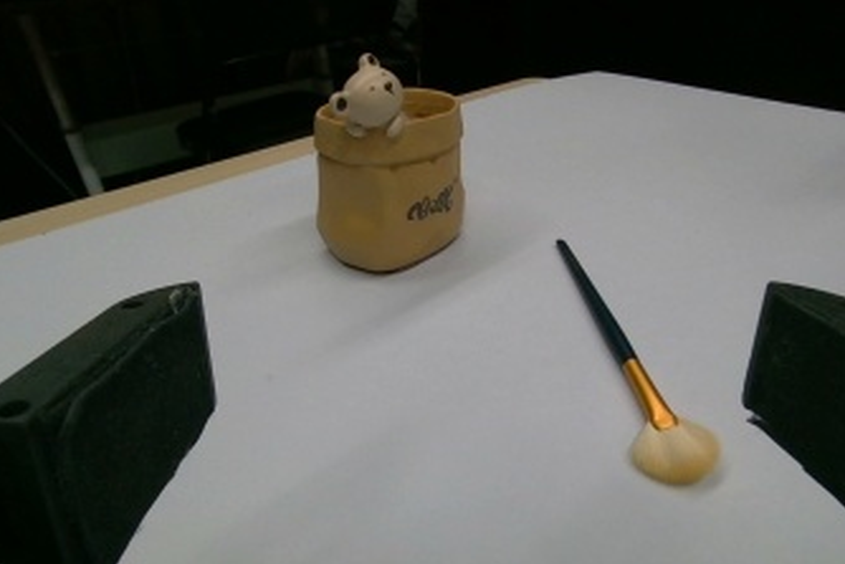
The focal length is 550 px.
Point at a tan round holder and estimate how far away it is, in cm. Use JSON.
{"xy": [390, 180], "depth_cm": 26.7}
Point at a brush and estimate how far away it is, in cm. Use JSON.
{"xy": [676, 446], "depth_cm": 18.4}
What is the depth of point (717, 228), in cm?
32.5
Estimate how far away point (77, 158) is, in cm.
139.4
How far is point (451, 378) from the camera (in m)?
0.226
